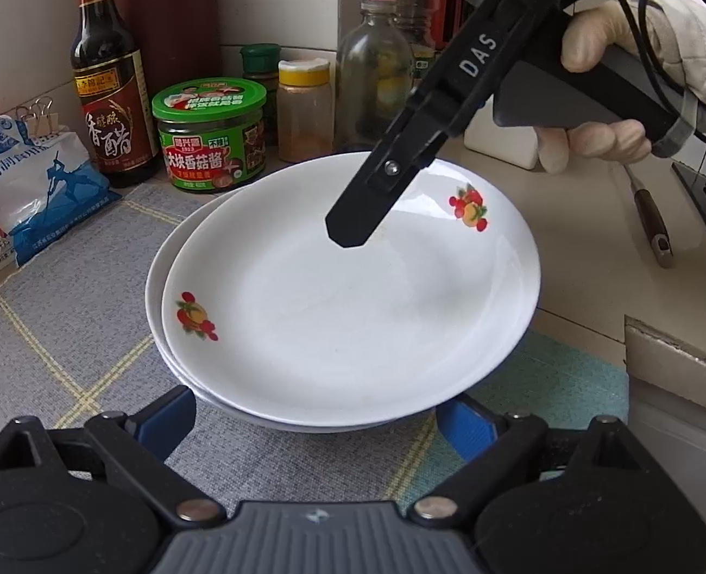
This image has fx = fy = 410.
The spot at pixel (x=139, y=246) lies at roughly 274 mm from the camera.
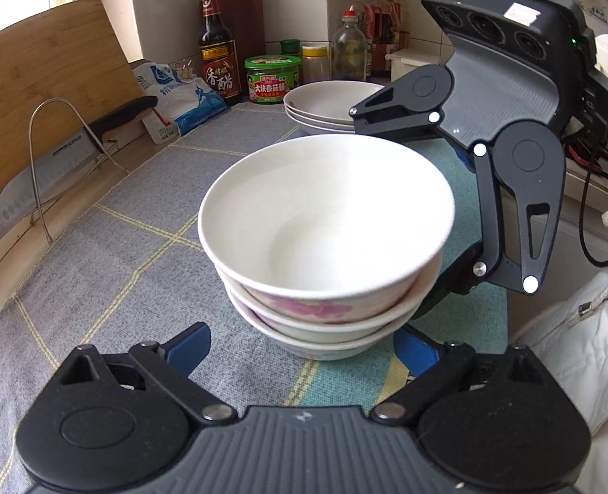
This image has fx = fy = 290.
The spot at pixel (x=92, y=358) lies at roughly 74 mm from the camera.
